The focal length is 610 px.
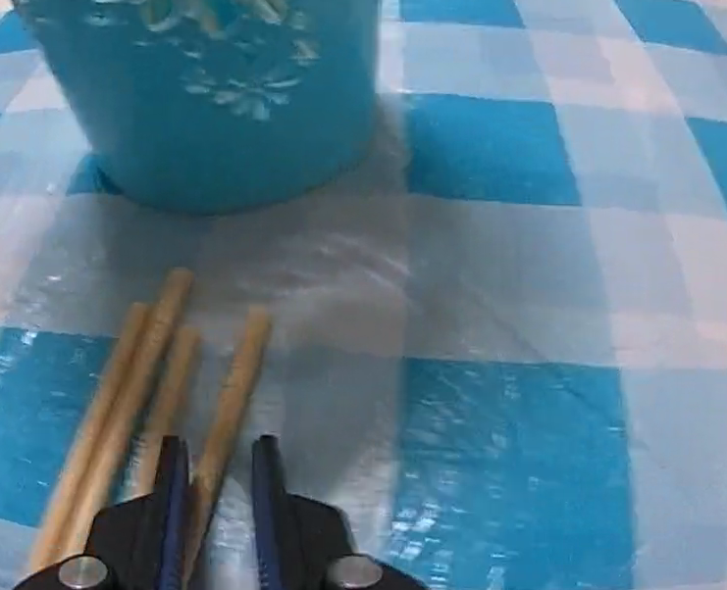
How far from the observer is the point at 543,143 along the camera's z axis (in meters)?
0.196

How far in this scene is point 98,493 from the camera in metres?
0.120

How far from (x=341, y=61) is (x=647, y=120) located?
125mm

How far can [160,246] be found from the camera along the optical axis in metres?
0.170

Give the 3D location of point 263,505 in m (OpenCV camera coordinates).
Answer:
(-0.016, 0.036, 0.097)

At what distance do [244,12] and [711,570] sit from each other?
0.164m

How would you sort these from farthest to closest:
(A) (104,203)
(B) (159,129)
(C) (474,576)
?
1. (A) (104,203)
2. (B) (159,129)
3. (C) (474,576)

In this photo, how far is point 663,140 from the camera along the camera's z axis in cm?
19.8

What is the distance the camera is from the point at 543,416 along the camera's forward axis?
0.136 metres

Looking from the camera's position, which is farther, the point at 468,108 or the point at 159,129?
the point at 468,108

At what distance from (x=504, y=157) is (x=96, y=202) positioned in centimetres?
13.4

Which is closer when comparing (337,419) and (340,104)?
(337,419)

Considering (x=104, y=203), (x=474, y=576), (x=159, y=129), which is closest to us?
(x=474, y=576)

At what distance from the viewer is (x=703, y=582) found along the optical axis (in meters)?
0.109

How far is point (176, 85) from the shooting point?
137 millimetres

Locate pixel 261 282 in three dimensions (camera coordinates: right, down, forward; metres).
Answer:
(-0.027, -0.003, 0.161)

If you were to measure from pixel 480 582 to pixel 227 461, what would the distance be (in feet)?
0.204

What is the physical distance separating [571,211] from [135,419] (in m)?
0.137

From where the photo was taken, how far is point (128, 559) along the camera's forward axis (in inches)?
3.04

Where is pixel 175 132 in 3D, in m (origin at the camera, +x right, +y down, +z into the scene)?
(-0.048, -0.043, 0.150)

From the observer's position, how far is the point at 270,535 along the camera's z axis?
88 millimetres

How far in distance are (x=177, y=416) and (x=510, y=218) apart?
0.109m

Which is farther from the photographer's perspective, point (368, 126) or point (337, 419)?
point (368, 126)
